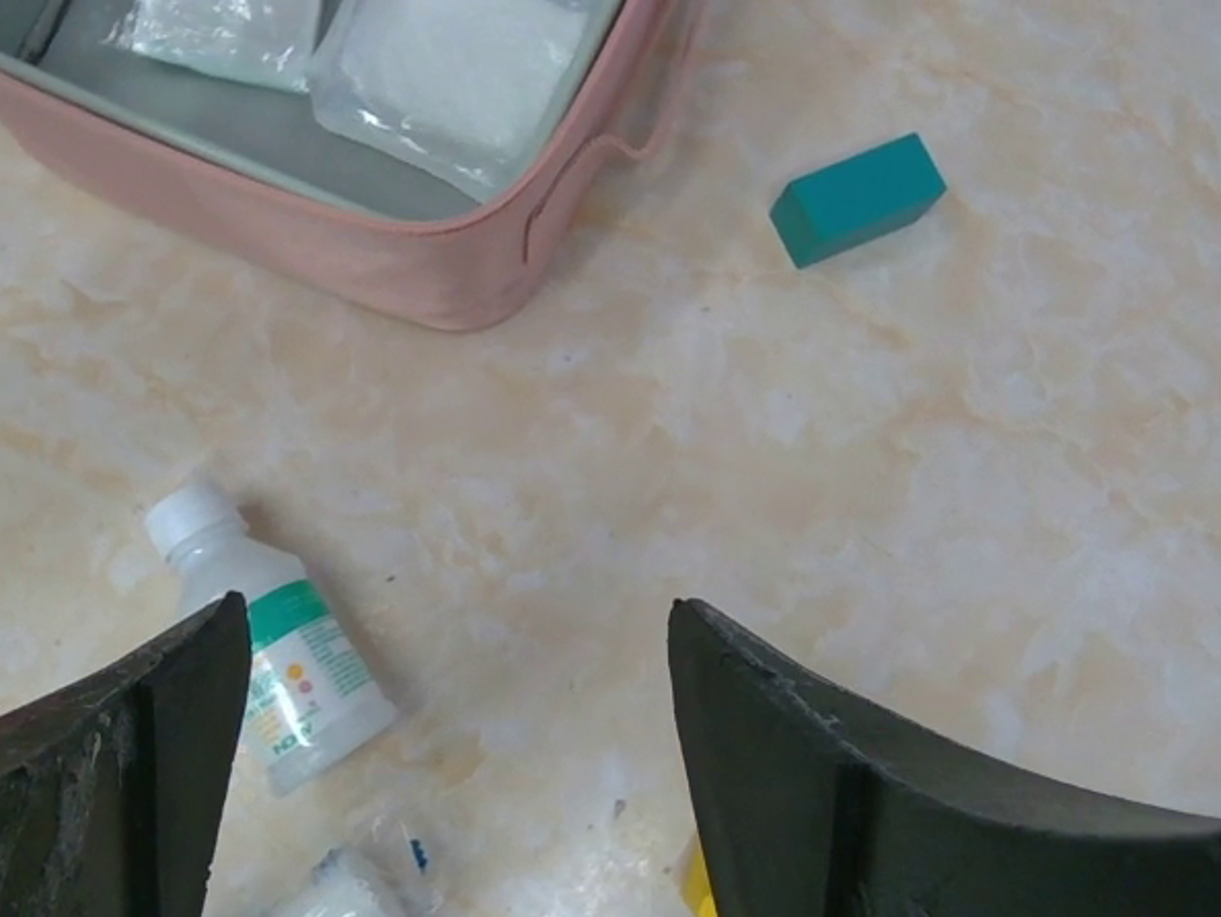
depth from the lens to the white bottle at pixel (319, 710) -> Its depth is about 10.5in.
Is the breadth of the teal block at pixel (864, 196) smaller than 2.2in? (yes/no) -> yes
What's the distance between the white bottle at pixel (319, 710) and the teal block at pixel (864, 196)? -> The distance is about 9.9in.
